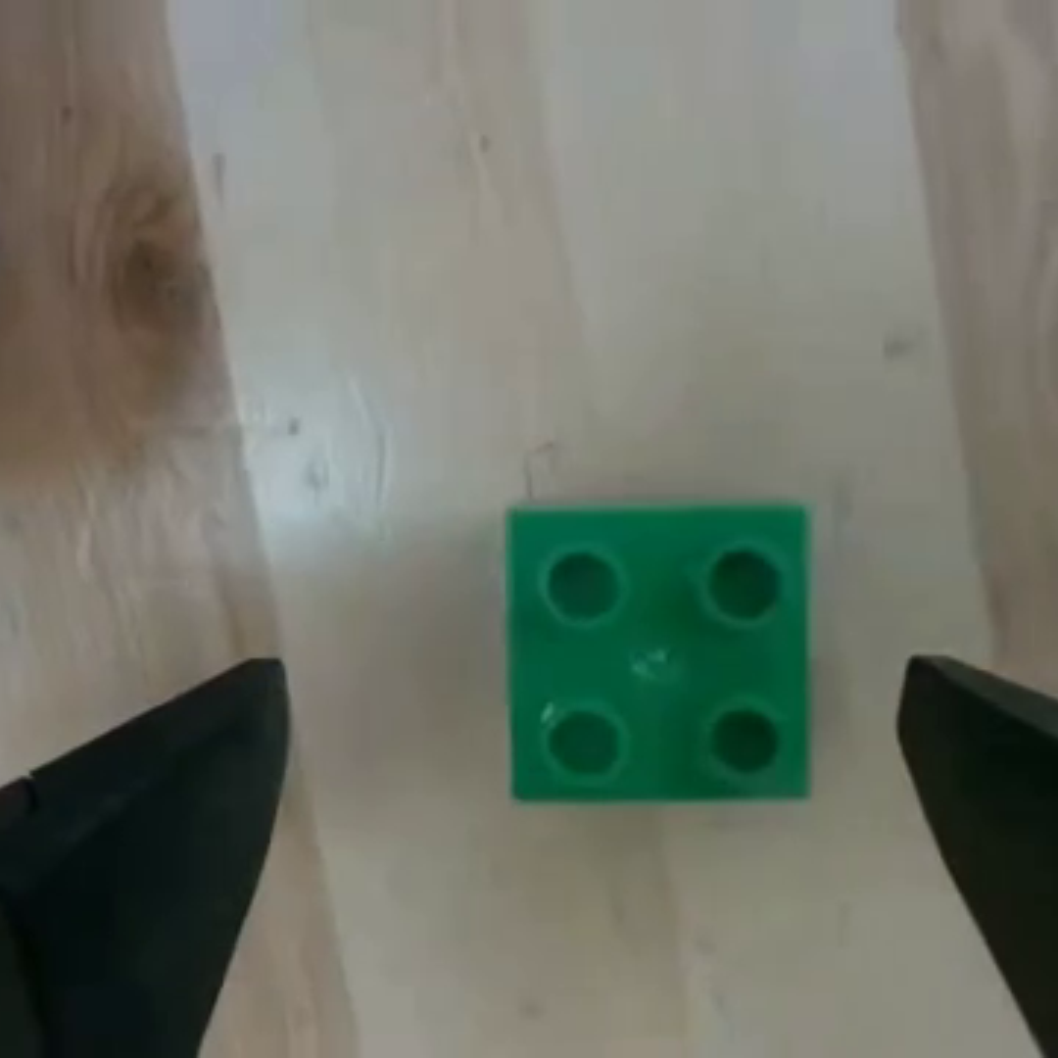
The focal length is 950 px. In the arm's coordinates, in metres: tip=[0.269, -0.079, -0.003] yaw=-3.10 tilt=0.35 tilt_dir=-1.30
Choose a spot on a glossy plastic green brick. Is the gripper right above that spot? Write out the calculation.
Glossy plastic green brick: at (656, 653)
Going straight down, the gripper lands at: (611, 704)
Offset right in the image ≈ 0.005 m
Offset up in the image ≈ 0.007 m
Image right, in the arm's axes = (cos(yaw), sin(yaw)) = (cos(-3.10), sin(-3.10)) = (-0.999, -0.042)
Image up, in the arm's axes = (-sin(yaw), cos(yaw)) = (0.042, -0.999)
Move = offset right · image right + offset up · image up = 0.005 · (-0.999, -0.042) + 0.007 · (0.042, -0.999) = (-0.005, -0.007) m
Target = tip + move = (0.269, -0.079) + (-0.005, -0.007) = (0.264, -0.086) m
Distance to move = √((-0.005)² + (-0.007)²) = 0.009 m
Lined up (within 0.02 m)? 0.009 < 0.02, so yes
